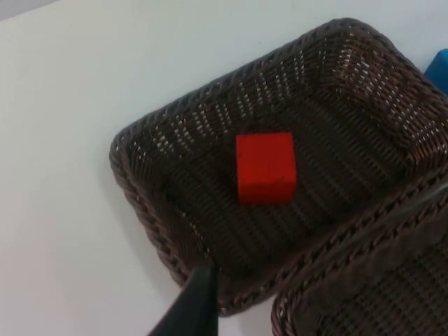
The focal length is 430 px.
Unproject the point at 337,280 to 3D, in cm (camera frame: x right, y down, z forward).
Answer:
(8.8, 8.4, 34.2)

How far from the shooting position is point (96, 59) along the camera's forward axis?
501 mm

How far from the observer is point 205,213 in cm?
40.4

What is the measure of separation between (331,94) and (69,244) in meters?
0.305

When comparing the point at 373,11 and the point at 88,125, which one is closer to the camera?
the point at 88,125

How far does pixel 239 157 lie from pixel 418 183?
0.494 feet

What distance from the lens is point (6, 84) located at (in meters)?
0.488

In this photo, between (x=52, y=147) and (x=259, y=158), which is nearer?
(x=259, y=158)

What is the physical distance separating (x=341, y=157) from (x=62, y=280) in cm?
28.9

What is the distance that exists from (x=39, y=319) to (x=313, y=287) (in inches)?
9.44

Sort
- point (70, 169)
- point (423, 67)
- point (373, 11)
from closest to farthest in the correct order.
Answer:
point (70, 169) < point (423, 67) < point (373, 11)

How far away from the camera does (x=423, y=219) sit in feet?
1.154

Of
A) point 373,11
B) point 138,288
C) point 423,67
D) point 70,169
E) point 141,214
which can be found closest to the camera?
point 141,214

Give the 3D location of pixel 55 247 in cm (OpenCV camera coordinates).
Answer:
(-16.1, 6.8, 40.8)

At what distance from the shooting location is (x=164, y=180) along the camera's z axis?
419 millimetres

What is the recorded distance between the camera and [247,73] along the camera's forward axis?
40.5 cm

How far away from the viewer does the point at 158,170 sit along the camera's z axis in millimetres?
414

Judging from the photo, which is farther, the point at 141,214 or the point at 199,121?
the point at 199,121

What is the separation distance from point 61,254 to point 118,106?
0.169 metres

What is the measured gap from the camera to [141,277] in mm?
394

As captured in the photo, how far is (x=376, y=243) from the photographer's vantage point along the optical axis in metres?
0.344

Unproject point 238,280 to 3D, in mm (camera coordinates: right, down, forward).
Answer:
(10, 89, 364)

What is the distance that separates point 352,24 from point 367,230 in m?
0.213
